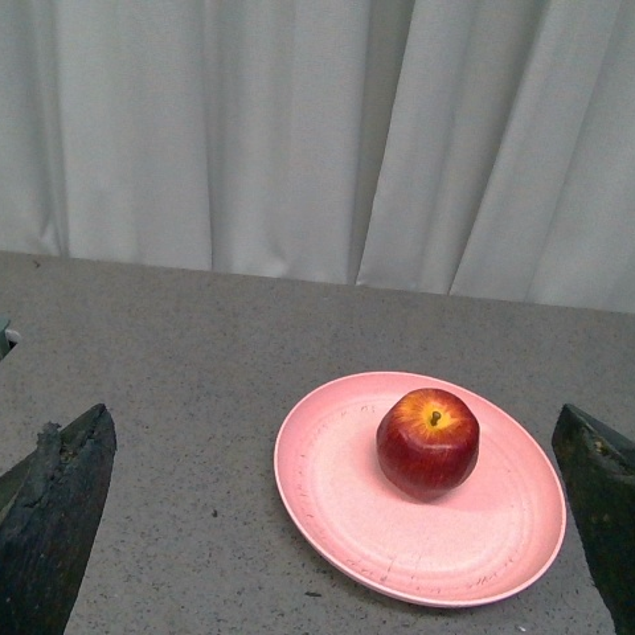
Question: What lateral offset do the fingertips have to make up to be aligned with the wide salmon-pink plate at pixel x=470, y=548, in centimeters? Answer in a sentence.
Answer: To line the gripper up with the wide salmon-pink plate at pixel x=470, y=548, it needs to move 13.2 cm to the right.

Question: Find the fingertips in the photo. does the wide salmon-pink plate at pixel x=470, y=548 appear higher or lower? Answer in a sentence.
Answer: The wide salmon-pink plate at pixel x=470, y=548 is lower in the photo.

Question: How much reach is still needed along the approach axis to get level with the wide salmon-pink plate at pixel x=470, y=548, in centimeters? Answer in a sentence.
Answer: In the gripper's forward direction, the gap from the tips to the wide salmon-pink plate at pixel x=470, y=548 measures 17.6 cm.

